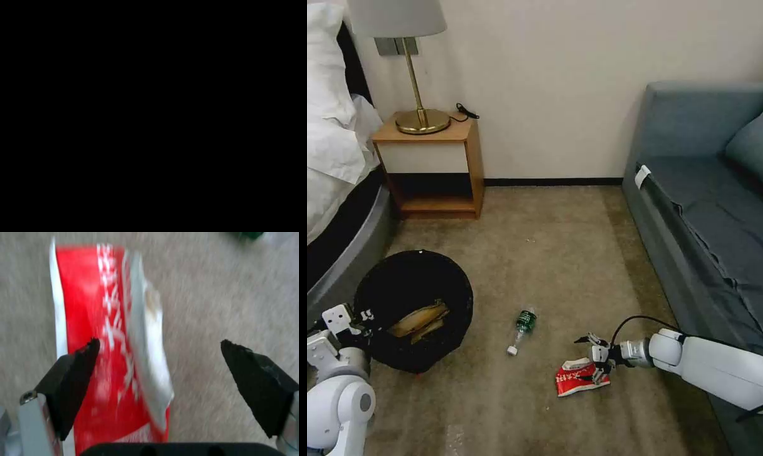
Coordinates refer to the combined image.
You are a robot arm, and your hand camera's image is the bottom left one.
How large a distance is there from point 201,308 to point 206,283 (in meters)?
0.034

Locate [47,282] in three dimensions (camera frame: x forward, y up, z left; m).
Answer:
(0.149, 0.045, 0.101)

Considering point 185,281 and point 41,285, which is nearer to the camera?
point 41,285

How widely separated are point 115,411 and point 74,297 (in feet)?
0.271

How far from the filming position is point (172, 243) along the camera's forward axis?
21.2 cm

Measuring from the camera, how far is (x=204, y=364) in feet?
0.605

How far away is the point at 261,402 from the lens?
0.284 ft

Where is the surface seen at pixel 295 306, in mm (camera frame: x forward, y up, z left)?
(272, 51, -263)

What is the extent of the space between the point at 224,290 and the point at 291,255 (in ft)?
0.682

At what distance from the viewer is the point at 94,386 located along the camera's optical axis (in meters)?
0.125

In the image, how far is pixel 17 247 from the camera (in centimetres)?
14.7

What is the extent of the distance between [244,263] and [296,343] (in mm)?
131

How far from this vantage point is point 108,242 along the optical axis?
0.179m

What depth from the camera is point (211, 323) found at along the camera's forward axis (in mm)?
202

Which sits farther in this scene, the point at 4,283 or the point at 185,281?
the point at 185,281

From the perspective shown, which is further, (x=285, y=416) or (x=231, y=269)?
(x=231, y=269)

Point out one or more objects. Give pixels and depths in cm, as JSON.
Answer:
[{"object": "snack packet", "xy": [108, 347], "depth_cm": 13.2}]

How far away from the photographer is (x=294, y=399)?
0.070 metres
